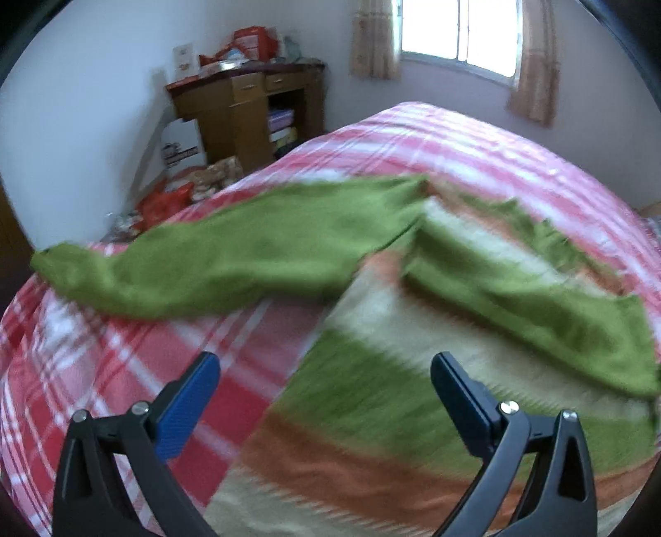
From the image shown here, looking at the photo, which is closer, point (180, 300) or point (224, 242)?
point (180, 300)

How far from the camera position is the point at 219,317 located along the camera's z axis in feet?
0.49

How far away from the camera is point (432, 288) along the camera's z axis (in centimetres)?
14.7

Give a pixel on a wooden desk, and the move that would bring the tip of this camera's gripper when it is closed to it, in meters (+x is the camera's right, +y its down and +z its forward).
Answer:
[248, 107], offset (-0.429, -1.036, 1.029)

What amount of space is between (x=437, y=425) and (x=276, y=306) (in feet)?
0.38

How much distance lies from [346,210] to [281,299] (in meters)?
0.10

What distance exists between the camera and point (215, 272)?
0.16 m

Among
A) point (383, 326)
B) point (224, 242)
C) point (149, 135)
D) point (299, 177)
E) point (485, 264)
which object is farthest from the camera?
point (149, 135)

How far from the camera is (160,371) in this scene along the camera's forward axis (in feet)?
0.41

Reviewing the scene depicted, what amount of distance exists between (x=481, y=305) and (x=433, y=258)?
46 mm

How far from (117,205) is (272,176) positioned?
5.003 ft

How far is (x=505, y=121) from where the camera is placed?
1.25 meters

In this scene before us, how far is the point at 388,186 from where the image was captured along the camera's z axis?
0.24 meters

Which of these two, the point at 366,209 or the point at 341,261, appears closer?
the point at 341,261

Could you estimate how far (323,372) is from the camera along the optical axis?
0.12m

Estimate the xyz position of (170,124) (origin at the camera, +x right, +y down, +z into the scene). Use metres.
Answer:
(-0.965, -0.998, 1.156)

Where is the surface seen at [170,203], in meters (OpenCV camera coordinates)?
(-0.840, -0.430, 1.171)

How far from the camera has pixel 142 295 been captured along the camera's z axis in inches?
6.05
